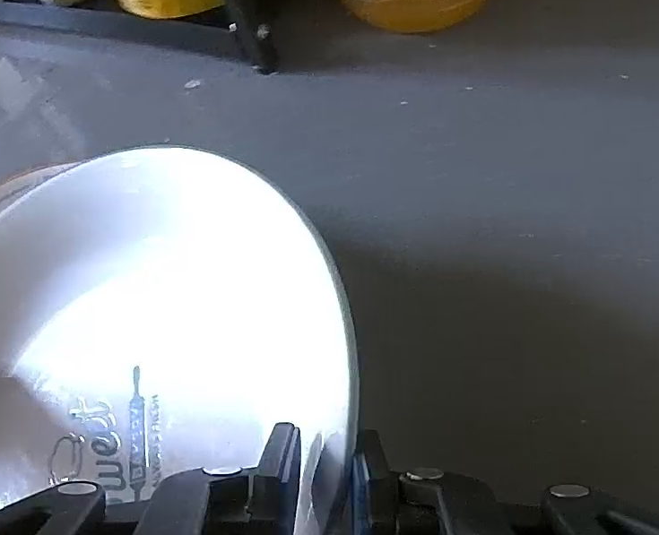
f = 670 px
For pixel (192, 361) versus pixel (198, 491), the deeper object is pixel (192, 361).
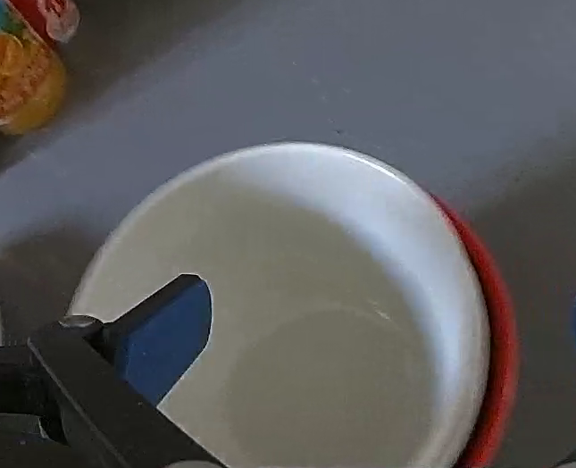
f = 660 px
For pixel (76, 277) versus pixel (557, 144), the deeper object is pixel (76, 277).
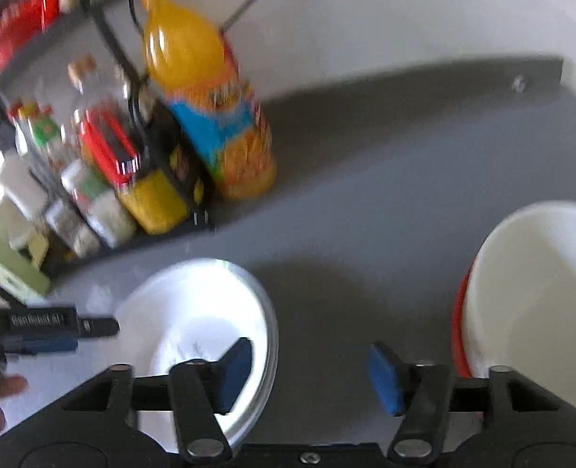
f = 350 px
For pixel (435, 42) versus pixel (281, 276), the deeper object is pixel (435, 42).
